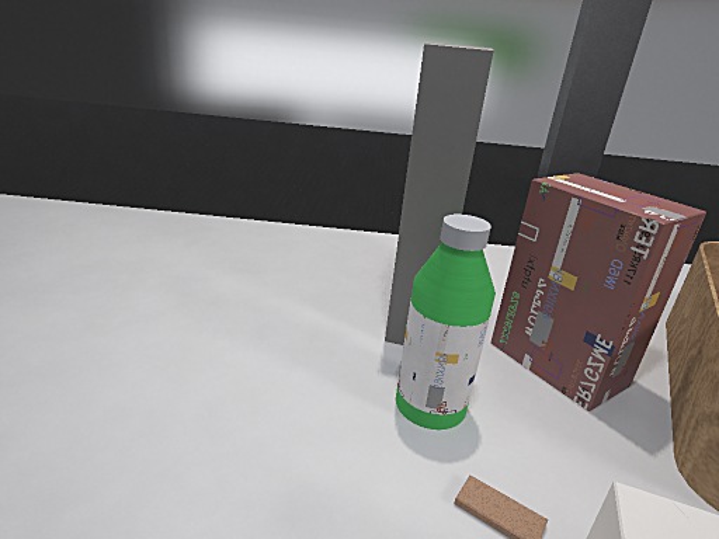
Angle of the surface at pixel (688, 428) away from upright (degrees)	0
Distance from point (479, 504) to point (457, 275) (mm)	138
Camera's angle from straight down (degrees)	63
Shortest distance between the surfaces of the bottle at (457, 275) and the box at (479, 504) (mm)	44
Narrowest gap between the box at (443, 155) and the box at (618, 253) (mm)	49
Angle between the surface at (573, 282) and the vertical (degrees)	0
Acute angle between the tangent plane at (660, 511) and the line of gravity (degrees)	90
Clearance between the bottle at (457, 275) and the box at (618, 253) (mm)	78
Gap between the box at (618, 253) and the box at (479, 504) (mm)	123
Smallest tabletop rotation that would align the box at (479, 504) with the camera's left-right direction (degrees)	35
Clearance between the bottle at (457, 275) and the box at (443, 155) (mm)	40
